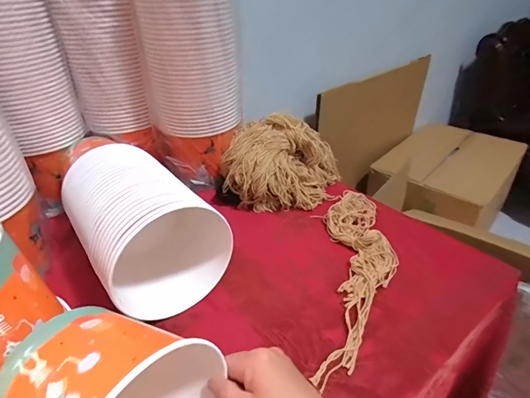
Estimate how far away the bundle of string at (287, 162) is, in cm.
67.8
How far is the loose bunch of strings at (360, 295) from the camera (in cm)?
51.5
